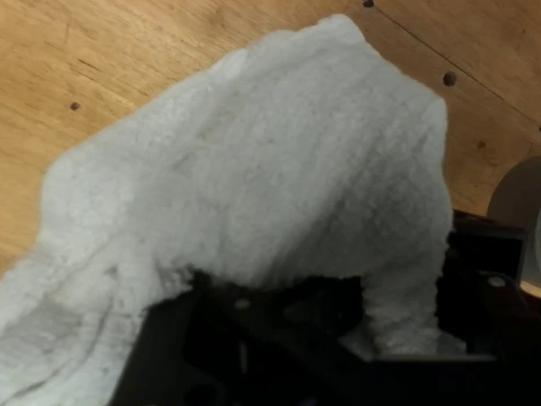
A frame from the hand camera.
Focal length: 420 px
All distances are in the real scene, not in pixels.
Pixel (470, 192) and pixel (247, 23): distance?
~18cm.

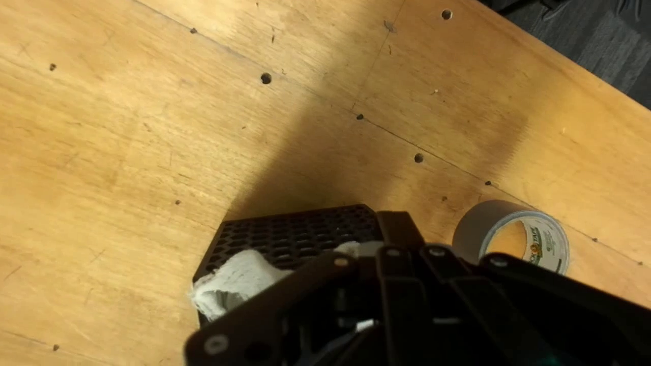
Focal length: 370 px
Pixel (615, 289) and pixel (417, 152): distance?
~28cm.

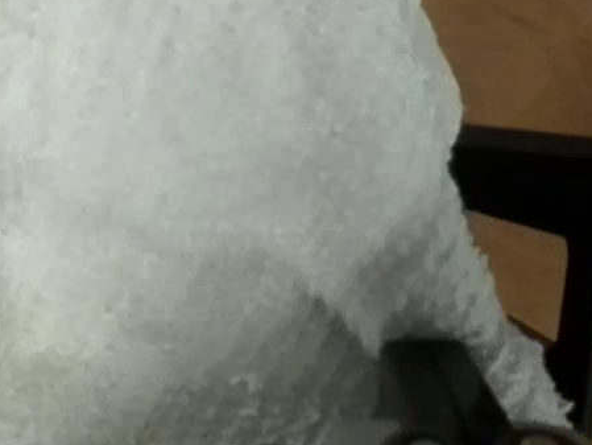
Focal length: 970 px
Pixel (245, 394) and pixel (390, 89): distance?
~6cm.

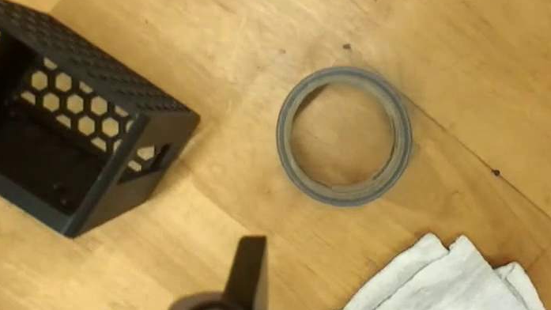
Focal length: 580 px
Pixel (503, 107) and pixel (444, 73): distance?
~5cm.

